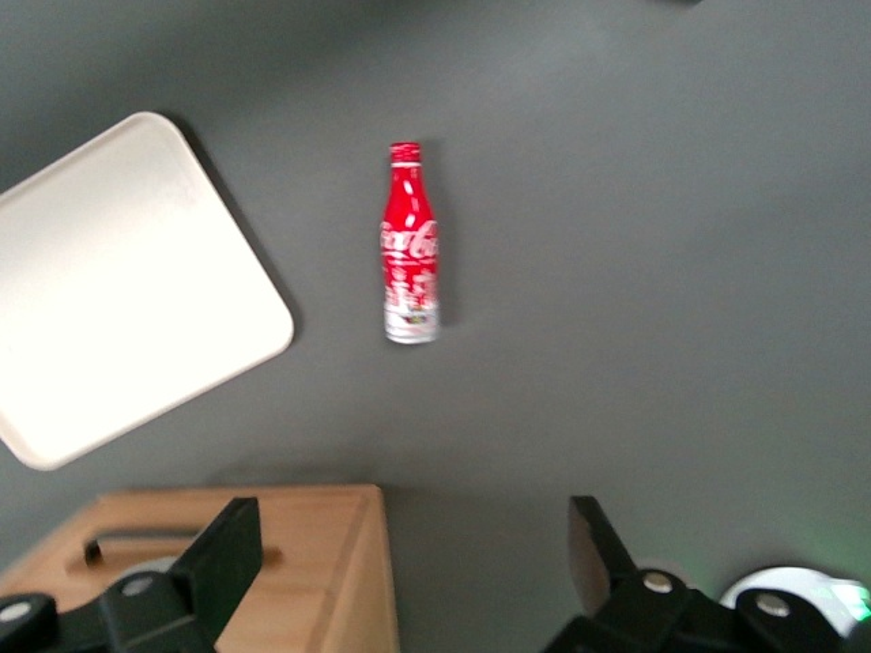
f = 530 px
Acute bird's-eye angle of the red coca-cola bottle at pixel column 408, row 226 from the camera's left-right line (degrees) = 89
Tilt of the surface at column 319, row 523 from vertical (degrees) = 1
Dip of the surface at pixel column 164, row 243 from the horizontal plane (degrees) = 0
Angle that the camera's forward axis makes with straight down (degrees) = 15
